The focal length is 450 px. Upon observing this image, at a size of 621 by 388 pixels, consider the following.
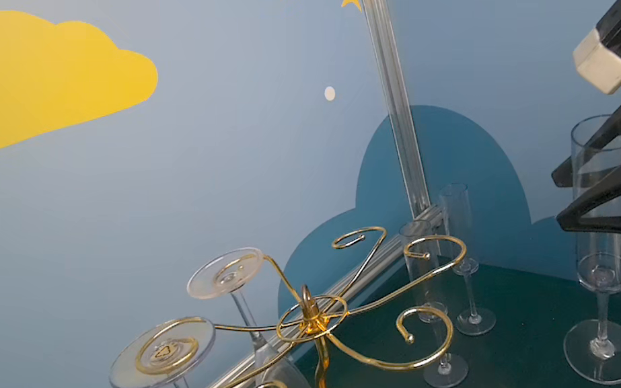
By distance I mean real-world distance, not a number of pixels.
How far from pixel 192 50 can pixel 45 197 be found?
250mm

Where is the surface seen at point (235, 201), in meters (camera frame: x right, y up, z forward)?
(-0.109, -0.013, 0.729)

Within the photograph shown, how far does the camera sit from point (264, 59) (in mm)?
731

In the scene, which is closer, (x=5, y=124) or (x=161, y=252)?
(x=5, y=124)

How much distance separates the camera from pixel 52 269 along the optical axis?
1.941 feet

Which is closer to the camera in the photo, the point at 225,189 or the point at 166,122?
the point at 166,122

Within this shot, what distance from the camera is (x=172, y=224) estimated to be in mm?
673

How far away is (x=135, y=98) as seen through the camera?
2.051 ft

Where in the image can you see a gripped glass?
[605, 264]

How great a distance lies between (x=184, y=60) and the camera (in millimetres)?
656

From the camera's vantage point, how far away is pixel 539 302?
0.723 m

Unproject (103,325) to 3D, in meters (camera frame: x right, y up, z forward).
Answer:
(-0.260, -0.160, 0.634)

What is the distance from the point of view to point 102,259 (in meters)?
0.624

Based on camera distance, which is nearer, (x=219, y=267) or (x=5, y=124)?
(x=219, y=267)

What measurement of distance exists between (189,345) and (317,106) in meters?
0.547

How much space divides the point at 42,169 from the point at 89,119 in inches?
2.89

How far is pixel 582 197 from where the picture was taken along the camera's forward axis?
1.017ft

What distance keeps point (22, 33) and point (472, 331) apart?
0.711 m
